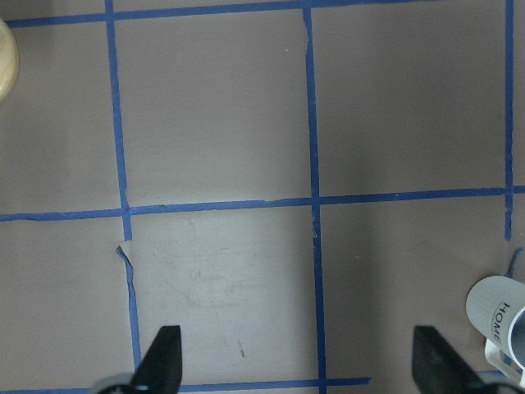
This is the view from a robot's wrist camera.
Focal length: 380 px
The cup at 496,299 within 230 millimetres of the fingers' ends?
Answer: no
